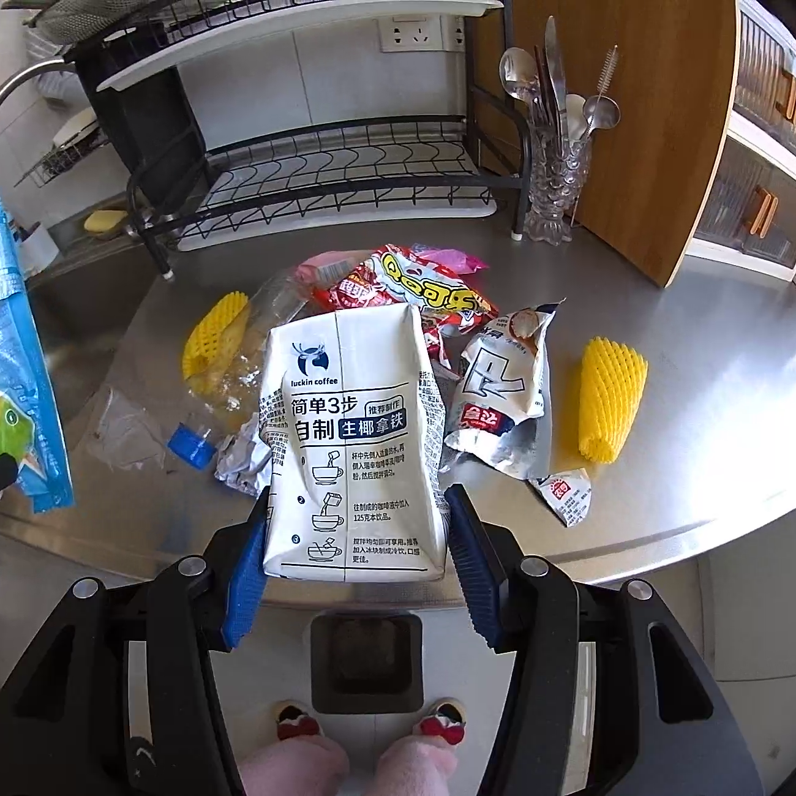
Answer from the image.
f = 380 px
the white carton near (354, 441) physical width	5.0 centimeters
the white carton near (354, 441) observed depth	10.5 centimeters
